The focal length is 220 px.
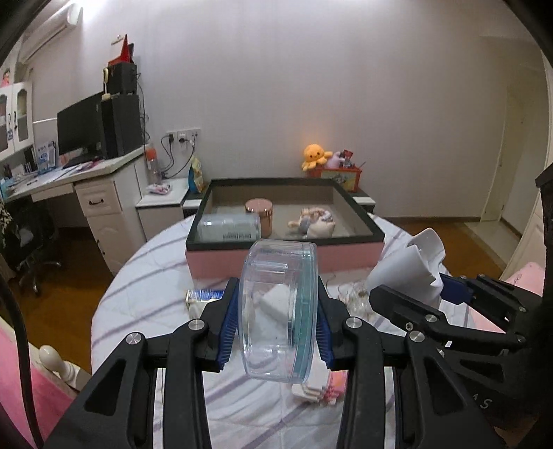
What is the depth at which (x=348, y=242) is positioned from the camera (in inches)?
10.78

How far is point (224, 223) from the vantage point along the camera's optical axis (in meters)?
0.280

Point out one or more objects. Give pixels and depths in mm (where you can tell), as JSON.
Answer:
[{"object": "clear round plastic case", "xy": [279, 312]}, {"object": "striped bedspread", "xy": [144, 277], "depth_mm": 257}]

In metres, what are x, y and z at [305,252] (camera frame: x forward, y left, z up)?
(0.103, -0.014, -0.014)

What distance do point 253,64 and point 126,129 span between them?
85.0 cm

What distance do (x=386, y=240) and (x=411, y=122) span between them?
1572 millimetres

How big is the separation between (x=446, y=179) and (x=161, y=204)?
8.011ft

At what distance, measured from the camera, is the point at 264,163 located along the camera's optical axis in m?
1.405

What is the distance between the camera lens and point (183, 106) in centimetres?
112.6

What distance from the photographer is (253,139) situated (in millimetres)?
1312

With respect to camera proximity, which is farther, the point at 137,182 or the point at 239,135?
the point at 239,135

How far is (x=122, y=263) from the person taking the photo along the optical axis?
1056 millimetres

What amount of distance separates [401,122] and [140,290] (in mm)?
1825

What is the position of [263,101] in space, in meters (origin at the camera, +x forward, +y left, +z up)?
(1.190, 0.076, 0.771)

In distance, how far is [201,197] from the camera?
1.204 m

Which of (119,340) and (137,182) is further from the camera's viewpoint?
(137,182)

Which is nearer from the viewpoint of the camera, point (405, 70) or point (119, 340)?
point (119, 340)

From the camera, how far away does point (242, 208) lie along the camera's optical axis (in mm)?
436
